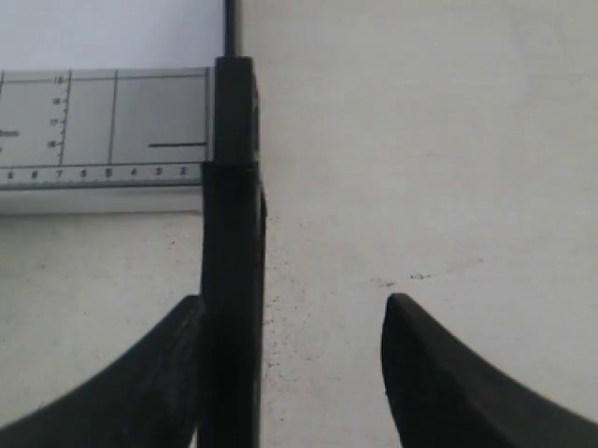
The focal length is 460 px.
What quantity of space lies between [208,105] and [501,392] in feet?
0.504

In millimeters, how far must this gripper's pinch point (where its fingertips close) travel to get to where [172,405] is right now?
41

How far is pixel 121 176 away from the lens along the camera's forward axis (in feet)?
0.601

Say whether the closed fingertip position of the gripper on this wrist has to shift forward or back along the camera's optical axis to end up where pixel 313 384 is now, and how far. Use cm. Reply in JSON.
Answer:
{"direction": "forward", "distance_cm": 7.3}

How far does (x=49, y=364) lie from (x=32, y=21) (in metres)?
0.151

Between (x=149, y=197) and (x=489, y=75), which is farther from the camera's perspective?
(x=489, y=75)

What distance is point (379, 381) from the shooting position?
19.2cm

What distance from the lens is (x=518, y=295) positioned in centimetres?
19.9

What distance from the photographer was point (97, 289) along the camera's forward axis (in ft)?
0.681

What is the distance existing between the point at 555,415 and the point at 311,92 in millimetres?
188

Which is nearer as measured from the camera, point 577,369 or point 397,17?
point 577,369

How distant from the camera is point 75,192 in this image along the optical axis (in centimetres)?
18.3

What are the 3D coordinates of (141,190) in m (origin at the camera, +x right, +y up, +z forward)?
(-0.062, 0.006, 0.183)

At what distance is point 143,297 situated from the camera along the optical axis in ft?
0.674

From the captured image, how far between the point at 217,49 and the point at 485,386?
0.562ft

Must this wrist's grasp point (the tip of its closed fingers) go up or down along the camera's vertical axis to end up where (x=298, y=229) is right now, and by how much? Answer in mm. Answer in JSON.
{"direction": "up", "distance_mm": 21}

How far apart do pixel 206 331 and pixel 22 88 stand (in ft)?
0.494

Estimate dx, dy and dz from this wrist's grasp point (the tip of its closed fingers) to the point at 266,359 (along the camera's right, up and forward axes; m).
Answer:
(-0.013, -0.034, 0.076)

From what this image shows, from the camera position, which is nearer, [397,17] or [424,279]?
[424,279]

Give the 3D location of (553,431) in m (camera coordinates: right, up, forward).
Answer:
(0.034, -0.030, 0.062)

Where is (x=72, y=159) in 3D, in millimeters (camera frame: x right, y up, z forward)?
(-90, 19, 186)

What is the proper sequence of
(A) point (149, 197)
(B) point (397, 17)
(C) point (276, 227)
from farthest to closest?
(B) point (397, 17), (C) point (276, 227), (A) point (149, 197)

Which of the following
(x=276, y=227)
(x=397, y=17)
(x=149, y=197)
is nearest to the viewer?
(x=149, y=197)

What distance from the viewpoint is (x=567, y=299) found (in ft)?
0.650

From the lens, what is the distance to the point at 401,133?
22.2 cm

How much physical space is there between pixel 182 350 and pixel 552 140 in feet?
0.652

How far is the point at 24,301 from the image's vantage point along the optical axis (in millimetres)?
207
